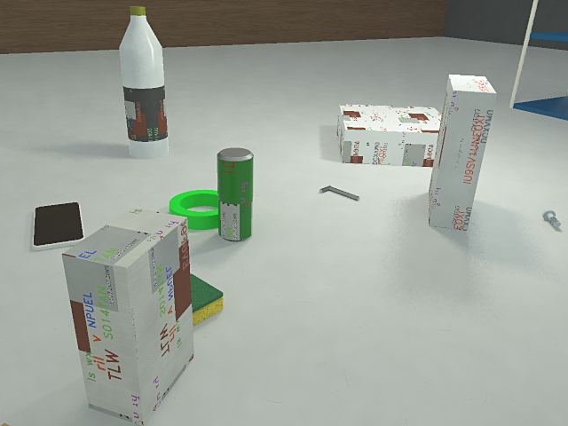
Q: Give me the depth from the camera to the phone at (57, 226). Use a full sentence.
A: Measured from the camera, the phone at (57, 226) is 73.9 cm away.
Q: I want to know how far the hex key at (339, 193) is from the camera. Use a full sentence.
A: Measured from the camera, the hex key at (339, 193) is 91.8 cm away.
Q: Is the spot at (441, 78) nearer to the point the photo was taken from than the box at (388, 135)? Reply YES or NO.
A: NO
